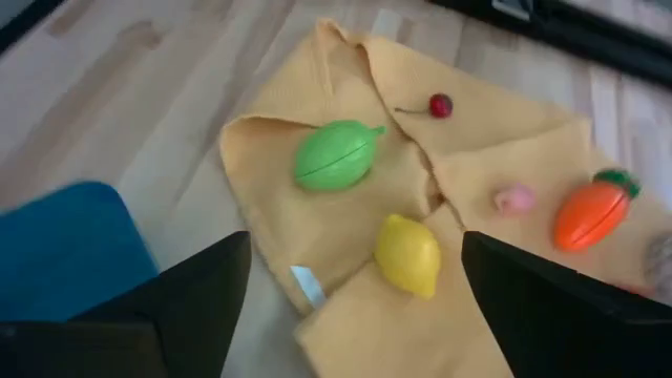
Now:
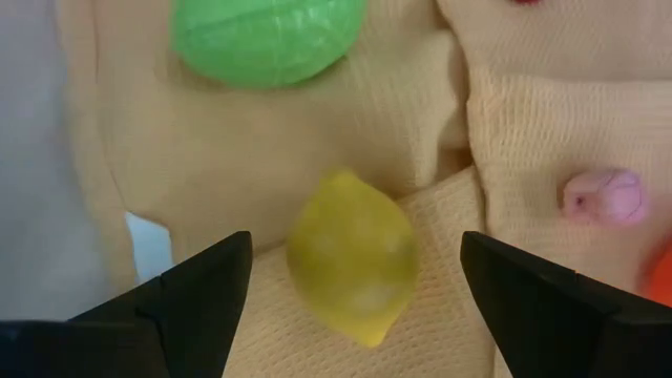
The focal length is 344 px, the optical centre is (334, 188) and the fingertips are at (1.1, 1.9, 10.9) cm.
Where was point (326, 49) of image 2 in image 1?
[365, 165]
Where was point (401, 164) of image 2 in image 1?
[412, 207]
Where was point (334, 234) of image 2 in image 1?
[399, 242]
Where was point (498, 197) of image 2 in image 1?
[464, 212]
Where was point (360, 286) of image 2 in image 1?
[417, 264]
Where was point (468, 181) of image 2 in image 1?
[446, 208]
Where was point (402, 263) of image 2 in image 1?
[432, 248]
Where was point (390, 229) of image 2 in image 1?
[424, 236]
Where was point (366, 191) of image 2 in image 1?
[406, 221]
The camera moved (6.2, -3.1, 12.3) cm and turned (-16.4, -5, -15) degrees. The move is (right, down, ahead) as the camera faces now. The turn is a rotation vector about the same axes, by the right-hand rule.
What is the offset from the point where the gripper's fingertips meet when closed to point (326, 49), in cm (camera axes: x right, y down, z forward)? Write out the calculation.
Match in image 1: (365, 165)
Lens distortion: small
Corrected for the turn = (365, 165) rotated by (16.4, 5, 15) degrees = (417, 75)
Disparity in x = 417 - 326 = 91 px
Pixels from centre = 417 - 334 = 83 px
Depth = (focal length · move right - pixels from centre · move ahead) / disparity = (344 · 6.2 - 83 · 12.3) / 91 = (2132.8 - 1020.9) / 91 = 1111.9 / 91 = 12.2 cm
Right of the camera = (x - centre x) · depth / focal length = (326 - 334) · 12.2 / 344 = -0.3 cm
Down from the camera = (y - centre y) · depth / focal length = (49 - 188) · 12.2 / 344 = -4.9 cm
From the fingertips = (right, down, depth) - fingertips = (-0.3, -4.9, 12.2) - (1.1, 1.9, 10.9) = (-1.4, -6.8, 1.3) cm
If I closed now, would that point be between the fingertips? no
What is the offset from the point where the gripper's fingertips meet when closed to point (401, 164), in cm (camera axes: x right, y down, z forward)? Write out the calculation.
Match in image 1: (412, 207)
Lens distortion: small
Corrected for the turn = (412, 207) rotated by (16.4, 5, 15) degrees = (451, 132)
Disparity in x = 451 - 401 = 50 px
Pixels from centre = 451 - 334 = 117 px
Depth = (focal length · move right - pixels from centre · move ahead) / disparity = (344 · 6.2 - 117 · 12.3) / 50 = (2132.8 - 1439.1) / 50 = 693.7 / 50 = 13.9 cm
Right of the camera = (x - centre x) · depth / focal length = (401 - 334) · 13.9 / 344 = 2.7 cm
Down from the camera = (y - centre y) · depth / focal length = (164 - 188) · 13.9 / 344 = -1.0 cm
From the fingertips = (right, down, depth) - fingertips = (2.7, -1.0, 13.9) - (1.1, 1.9, 10.9) = (1.6, -2.9, 3.0) cm
If I closed now, would that point be between the fingertips? no
